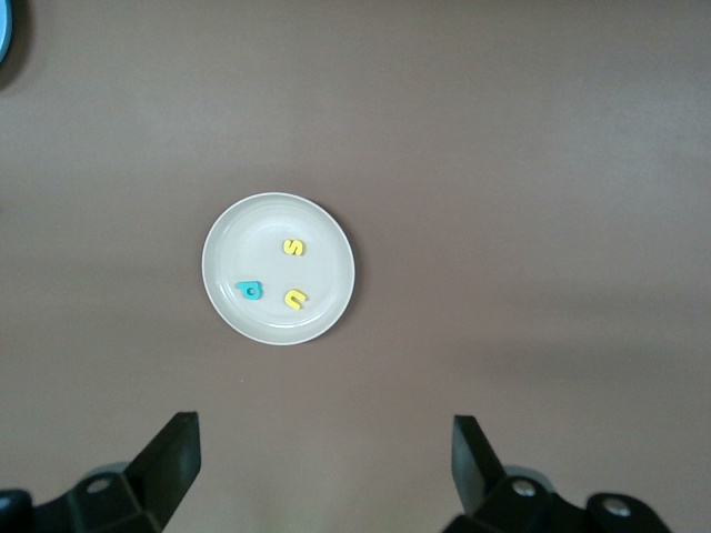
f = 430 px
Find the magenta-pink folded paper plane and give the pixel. No magenta-pink folded paper plane in view, so I can't say.
Q: distance between the beige plate located at column 330, row 240 and the spot at column 434, row 495 in cm? 39.7 centimetres.
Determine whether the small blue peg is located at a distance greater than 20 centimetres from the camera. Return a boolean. The camera can't see the small blue peg from here.
What's the camera depth reading for the spot at column 39, row 188 in cm? 58.2 centimetres.
